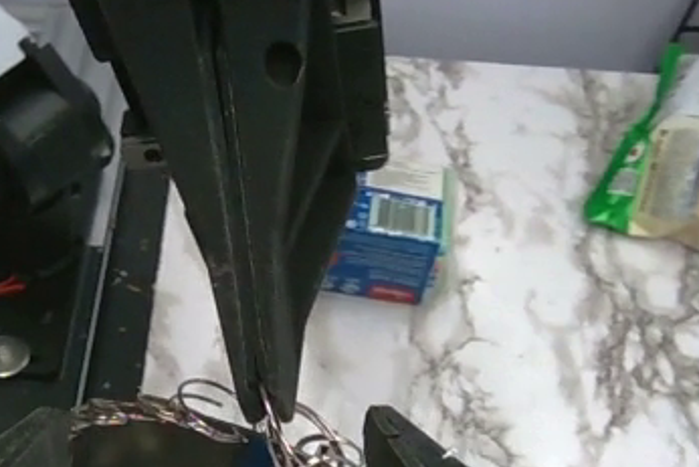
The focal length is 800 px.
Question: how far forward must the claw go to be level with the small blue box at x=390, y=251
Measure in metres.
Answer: 0.270

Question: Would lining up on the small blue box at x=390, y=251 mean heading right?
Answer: Yes

